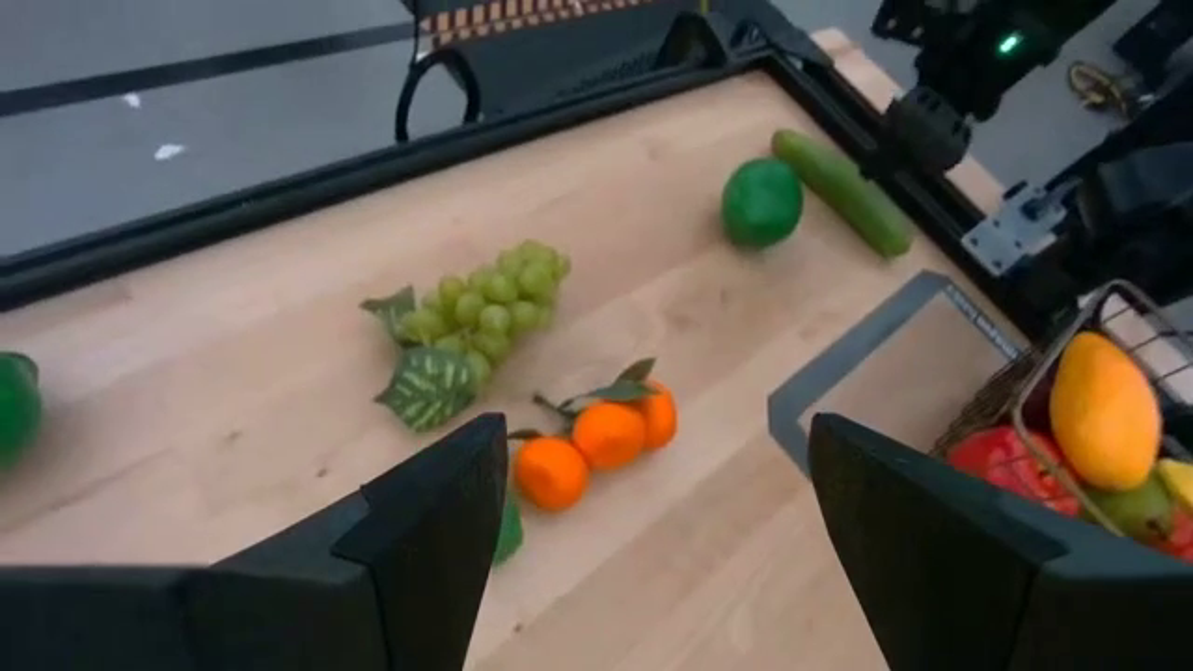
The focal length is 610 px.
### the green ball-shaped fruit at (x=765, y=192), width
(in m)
0.065 metres.

